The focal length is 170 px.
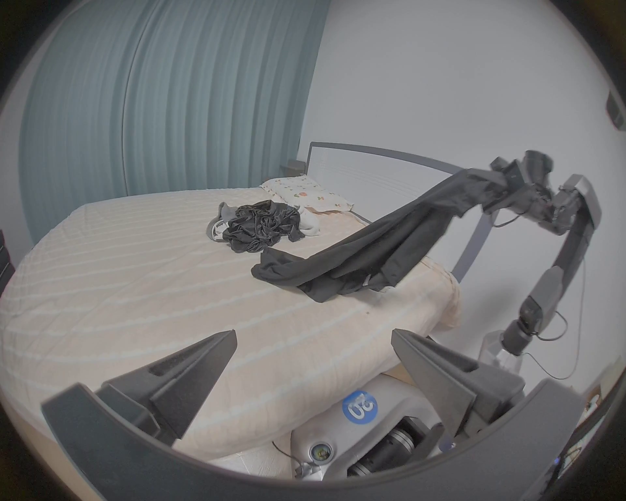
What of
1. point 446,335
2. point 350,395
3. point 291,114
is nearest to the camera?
point 350,395

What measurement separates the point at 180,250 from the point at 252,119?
1465mm

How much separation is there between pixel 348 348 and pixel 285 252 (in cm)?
34.1

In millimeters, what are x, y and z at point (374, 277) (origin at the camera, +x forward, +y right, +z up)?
(357, 138, -61)

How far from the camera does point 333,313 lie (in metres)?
0.396

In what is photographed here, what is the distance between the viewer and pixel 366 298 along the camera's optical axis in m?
0.457

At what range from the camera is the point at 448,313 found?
23.88 inches

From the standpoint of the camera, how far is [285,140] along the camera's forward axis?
159.2 cm

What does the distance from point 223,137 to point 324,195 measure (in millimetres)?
1123

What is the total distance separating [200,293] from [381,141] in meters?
1.097

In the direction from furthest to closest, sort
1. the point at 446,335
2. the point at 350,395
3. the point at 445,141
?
the point at 446,335 > the point at 445,141 > the point at 350,395

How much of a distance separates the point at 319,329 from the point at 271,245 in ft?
1.209

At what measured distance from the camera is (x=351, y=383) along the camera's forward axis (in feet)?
0.932

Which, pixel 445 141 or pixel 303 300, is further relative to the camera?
pixel 445 141

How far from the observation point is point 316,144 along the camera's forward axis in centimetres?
133.5

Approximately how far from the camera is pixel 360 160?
3.179 ft

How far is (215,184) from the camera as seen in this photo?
1.438m

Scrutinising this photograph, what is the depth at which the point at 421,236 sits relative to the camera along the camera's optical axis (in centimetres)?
26.2

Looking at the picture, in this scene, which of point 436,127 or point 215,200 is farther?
point 215,200

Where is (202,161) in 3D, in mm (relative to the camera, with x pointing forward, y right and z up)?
(1267, -994, 801)

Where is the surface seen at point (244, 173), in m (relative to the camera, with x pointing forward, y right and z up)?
(1.531, -0.678, 0.768)

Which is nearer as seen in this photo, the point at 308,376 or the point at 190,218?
the point at 308,376

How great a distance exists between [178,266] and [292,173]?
1457mm
